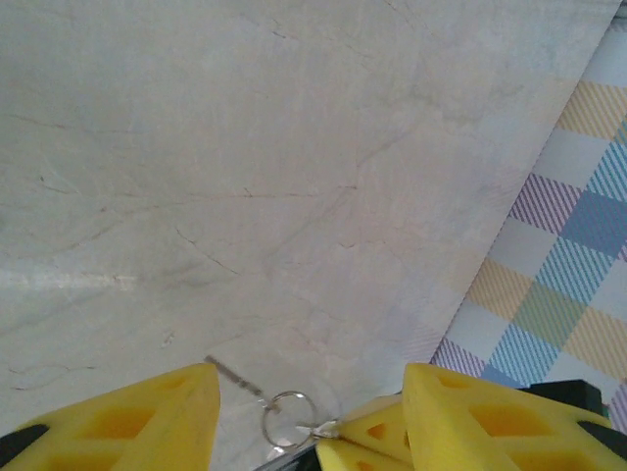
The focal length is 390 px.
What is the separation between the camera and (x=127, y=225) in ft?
0.541

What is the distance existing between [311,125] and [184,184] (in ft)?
0.271

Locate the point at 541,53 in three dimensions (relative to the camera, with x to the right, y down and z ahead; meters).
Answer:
(0.270, -0.212, 0.439)

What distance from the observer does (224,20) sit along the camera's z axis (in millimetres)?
157

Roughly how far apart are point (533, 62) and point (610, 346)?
1.548 ft

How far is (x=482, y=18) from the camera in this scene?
30.7 centimetres

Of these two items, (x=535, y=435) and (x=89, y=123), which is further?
(x=89, y=123)

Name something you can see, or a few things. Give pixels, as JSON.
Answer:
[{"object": "key ring", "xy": [287, 417]}]

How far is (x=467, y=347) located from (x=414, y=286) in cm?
36.0

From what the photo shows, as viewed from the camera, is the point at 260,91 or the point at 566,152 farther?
the point at 566,152

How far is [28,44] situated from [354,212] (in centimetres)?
21.8

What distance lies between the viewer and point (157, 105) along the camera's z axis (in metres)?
0.152

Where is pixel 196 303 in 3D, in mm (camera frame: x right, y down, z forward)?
(-62, 37, 215)

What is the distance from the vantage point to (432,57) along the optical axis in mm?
280

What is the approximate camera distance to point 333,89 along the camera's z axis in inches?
8.67

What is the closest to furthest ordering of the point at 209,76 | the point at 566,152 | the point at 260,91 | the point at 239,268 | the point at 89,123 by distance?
the point at 89,123
the point at 209,76
the point at 260,91
the point at 239,268
the point at 566,152

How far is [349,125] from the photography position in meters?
0.244

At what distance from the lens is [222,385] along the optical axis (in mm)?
267
